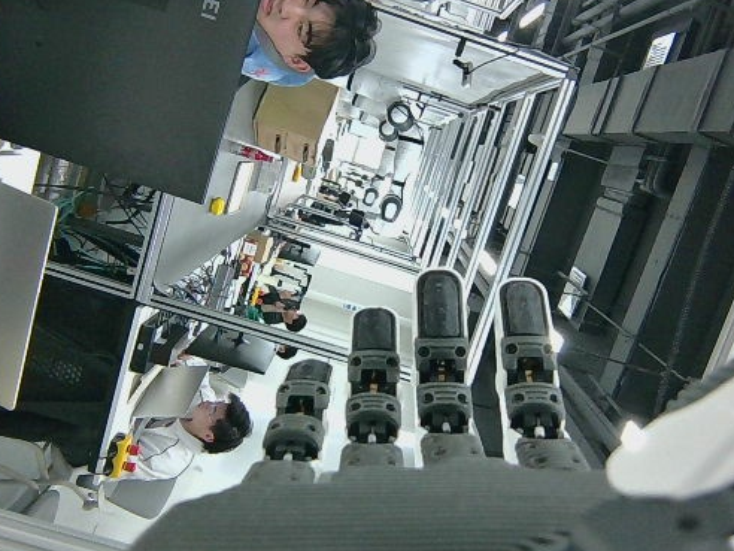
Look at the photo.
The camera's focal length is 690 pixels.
Q: If I'm looking through this camera, how far away is the point at (146, 288)? Answer in a sentence.
A: The point at (146, 288) sits about 90.7 inches away.
Q: The point at (158, 291) to the point at (352, 26), how far? Tell me briefly.
A: Around 58.6 inches.
Q: camera to the point at (121, 320) distance pls
Tell me briefly.
A: Looks like 94.4 inches.
Q: In terms of distance to the camera, which is greater: the point at (352, 26) or the point at (369, 377)? Tell me briefly.
A: The point at (352, 26), I'd say.
Q: Pick the nearer of the point at (64, 79) and the point at (158, 291). Answer in a sentence.
A: The point at (64, 79) is closer.
Q: Along the viewing direction, how far away is the point at (364, 41)? Answer in a sentence.
A: That's 47.0 inches.
